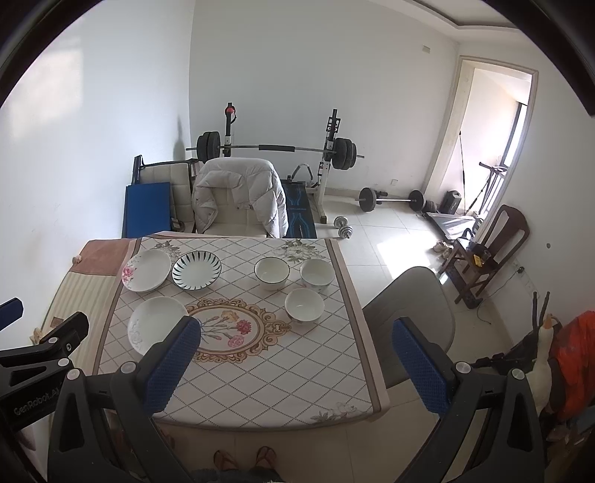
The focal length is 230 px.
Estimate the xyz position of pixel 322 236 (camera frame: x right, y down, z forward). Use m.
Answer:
(0.254, -0.144, 2.151)

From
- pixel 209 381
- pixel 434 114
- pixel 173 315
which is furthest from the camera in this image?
pixel 434 114

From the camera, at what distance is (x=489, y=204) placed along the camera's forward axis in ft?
8.859

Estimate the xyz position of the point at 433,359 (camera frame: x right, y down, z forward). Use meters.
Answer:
(0.059, 0.046, 0.077)

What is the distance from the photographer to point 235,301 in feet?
2.265

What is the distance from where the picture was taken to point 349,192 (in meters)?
2.781

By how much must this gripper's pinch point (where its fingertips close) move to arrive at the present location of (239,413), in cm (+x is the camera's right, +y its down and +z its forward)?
(-13.8, 35.6, 31.3)

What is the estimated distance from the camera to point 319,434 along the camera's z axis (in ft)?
3.032

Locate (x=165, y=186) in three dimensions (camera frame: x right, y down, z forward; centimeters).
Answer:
(-81.5, -41.0, 122.7)

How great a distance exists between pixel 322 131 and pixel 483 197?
289.9cm

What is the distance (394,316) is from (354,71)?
2.333 metres

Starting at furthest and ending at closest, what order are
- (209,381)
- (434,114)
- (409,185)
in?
(409,185)
(434,114)
(209,381)

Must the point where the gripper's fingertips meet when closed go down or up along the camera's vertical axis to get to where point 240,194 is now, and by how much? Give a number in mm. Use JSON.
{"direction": "up", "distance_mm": 386}

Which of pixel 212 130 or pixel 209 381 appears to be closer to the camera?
pixel 209 381

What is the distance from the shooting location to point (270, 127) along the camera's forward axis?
2.159 m

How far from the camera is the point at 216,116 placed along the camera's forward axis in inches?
79.06

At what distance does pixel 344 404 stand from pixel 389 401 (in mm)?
128

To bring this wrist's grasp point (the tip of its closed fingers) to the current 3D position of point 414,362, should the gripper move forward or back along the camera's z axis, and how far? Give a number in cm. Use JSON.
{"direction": "back", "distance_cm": 4.0}

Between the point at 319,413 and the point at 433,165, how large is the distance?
3108mm

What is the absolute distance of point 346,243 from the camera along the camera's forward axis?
2.106 meters

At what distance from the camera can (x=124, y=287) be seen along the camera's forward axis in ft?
2.135

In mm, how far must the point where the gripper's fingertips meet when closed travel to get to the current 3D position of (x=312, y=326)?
562

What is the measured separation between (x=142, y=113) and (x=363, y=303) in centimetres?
209.5

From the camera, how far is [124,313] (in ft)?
1.905

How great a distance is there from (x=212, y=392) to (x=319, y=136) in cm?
247.1
